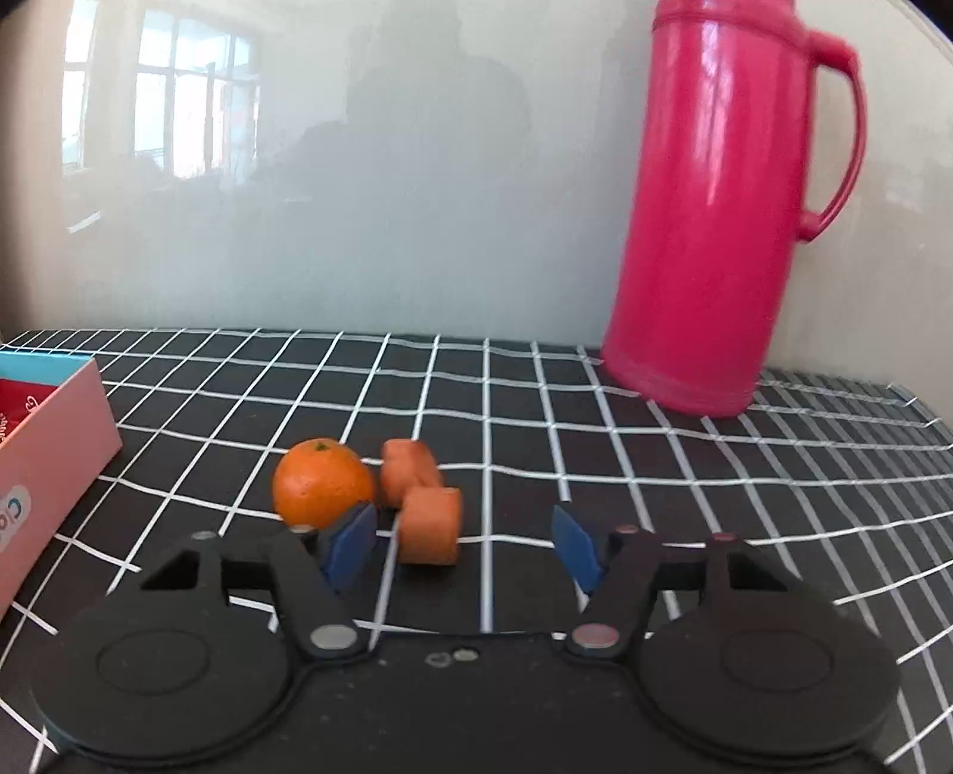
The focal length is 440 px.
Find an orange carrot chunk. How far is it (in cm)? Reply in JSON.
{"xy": [432, 517], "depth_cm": 15.8}
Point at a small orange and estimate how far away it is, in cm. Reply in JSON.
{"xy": [319, 479], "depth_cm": 16.1}
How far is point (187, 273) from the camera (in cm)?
36.3
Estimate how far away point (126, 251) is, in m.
0.346
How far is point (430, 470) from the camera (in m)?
0.192
